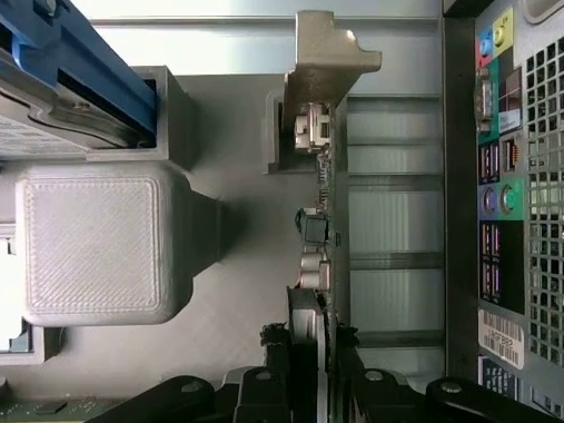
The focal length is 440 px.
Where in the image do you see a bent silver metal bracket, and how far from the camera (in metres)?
(324, 58), 0.099 metres

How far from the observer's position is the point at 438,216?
0.722ft

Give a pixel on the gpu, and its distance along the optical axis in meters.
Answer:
(316, 225), 0.152 meters

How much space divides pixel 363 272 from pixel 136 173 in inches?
6.44

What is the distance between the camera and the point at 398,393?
10.3 cm

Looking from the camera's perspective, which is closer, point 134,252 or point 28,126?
point 134,252

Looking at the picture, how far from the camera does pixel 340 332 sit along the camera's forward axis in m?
0.145

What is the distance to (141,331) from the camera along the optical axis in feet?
0.715

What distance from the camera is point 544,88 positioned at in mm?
155

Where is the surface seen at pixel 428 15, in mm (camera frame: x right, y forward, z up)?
(74, 219, 98)

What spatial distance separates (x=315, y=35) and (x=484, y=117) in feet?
0.426

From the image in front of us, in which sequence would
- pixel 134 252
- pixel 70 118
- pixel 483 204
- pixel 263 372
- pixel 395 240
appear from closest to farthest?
1. pixel 134 252
2. pixel 263 372
3. pixel 70 118
4. pixel 483 204
5. pixel 395 240

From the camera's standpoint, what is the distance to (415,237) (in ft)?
0.726

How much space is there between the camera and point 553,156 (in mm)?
150

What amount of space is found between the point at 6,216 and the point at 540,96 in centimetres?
24.1

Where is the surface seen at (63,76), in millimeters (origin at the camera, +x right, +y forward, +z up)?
(-53, 107, 33)

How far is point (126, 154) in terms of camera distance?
0.584ft

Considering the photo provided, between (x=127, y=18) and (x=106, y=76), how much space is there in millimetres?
110

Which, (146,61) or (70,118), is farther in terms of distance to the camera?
(146,61)
